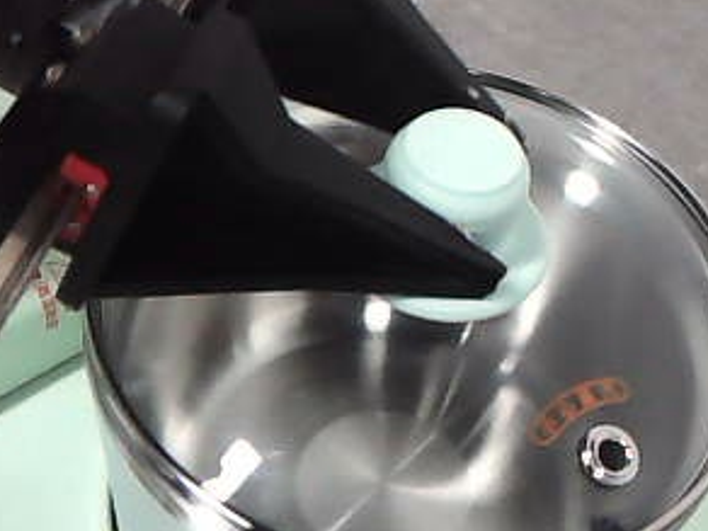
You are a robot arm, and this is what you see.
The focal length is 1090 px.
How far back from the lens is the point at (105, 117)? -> Close to 0.174 metres.
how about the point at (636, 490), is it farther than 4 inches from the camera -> Yes
